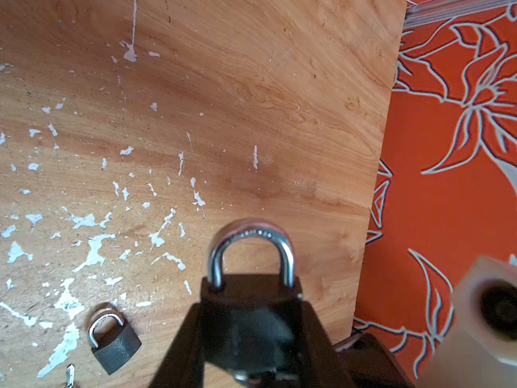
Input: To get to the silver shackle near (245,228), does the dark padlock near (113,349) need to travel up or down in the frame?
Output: up
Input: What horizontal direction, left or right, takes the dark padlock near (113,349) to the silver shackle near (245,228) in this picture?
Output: right
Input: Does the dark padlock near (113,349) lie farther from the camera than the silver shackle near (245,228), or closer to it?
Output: farther
